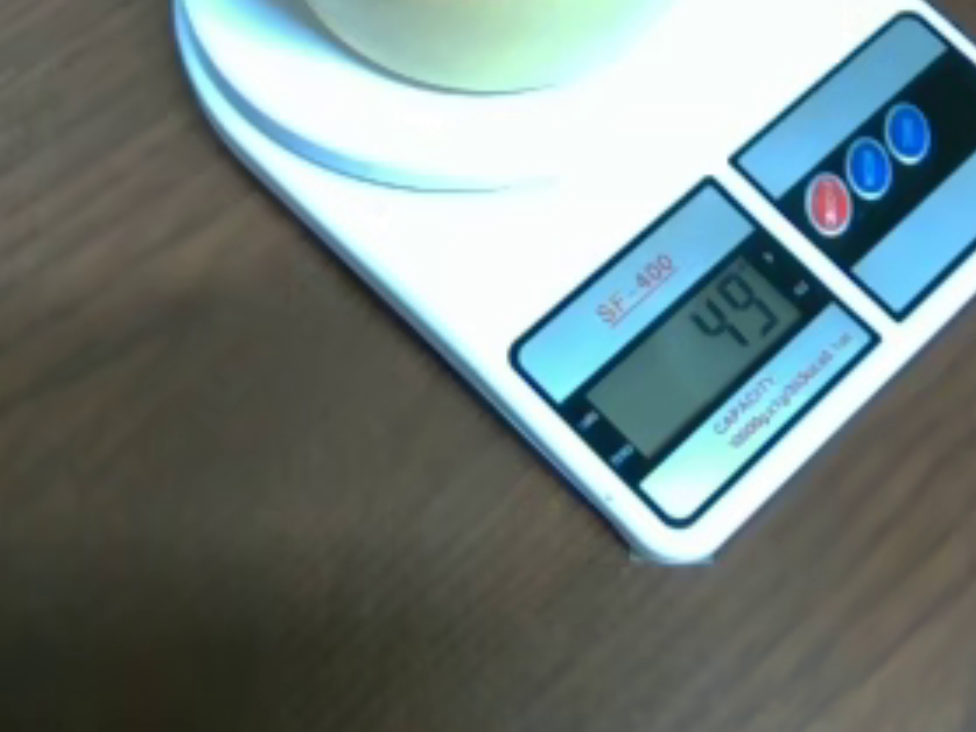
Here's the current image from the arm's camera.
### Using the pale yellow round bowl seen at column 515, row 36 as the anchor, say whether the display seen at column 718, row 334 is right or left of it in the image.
Right.

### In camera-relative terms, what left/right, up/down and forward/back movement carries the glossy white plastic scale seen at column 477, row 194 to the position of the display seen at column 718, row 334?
Right: 5.4 cm, down: 3.3 cm, back: 0.7 cm.

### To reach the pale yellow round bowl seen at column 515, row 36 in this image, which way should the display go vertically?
Up.

